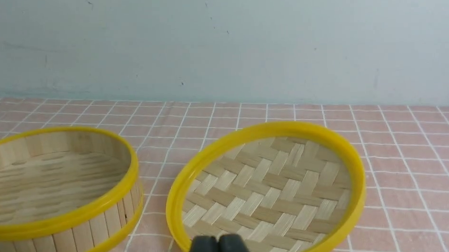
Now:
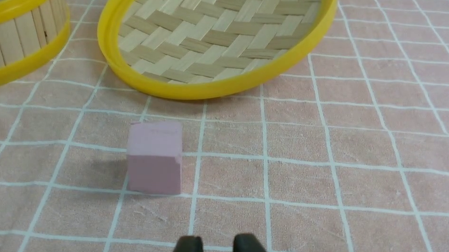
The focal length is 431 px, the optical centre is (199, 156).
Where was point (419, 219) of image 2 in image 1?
out of view
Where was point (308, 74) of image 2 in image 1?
[346, 248]
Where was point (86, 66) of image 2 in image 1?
[156, 241]
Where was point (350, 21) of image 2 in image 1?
[382, 189]
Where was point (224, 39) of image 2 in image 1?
[270, 216]
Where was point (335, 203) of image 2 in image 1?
out of view
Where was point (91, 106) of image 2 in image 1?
out of view
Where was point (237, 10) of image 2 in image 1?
[281, 188]
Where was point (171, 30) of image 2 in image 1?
[225, 205]
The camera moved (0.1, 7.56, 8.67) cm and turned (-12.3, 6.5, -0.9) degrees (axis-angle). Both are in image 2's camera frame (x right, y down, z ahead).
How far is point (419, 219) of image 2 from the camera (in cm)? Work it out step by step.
In image 1: out of view, so can't triangulate
Depth by eye ≈ 28.4 cm
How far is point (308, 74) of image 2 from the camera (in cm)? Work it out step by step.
In image 1: (346, 248)
Lens distortion: small
Without the rotation = (346, 248) rotated by (12.3, -6.5, 0.9) degrees = (290, 154)
Disparity in y = 154 − 74 = 80 px
Pixels from centre = 154 − 156 = -2 px
Depth = (focal length × move down − pixels from centre × move ahead) / disparity = (431 × 7.56 − (-2) × 8.67) / 80 = (3258.36 − (-17.34)) / 80 = 3275.7 / 80 = 40.9 cm
